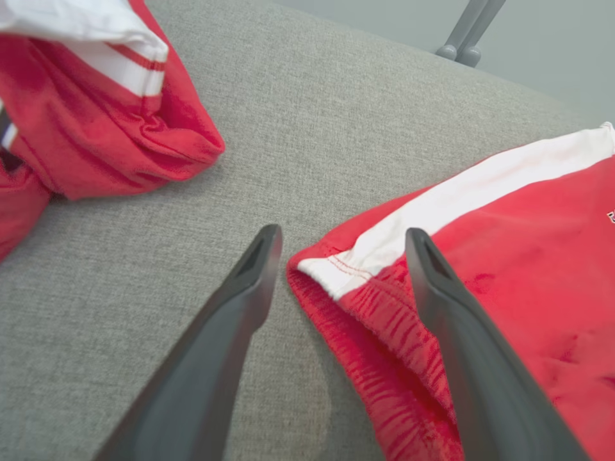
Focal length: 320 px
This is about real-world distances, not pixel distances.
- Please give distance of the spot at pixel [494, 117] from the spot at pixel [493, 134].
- 1.0 in
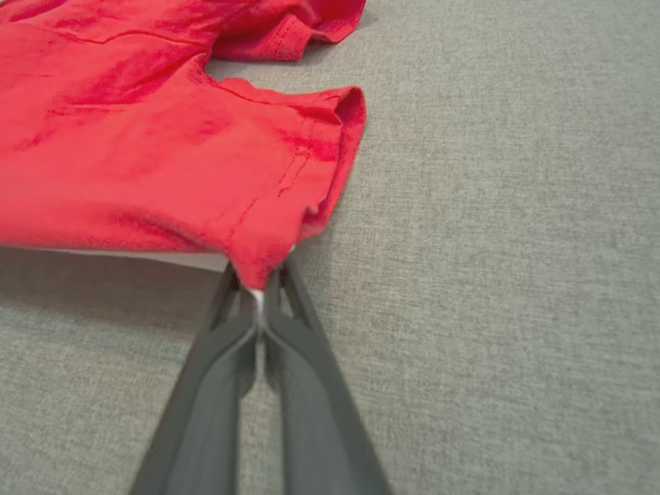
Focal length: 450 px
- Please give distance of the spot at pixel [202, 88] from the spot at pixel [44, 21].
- 4.3 in
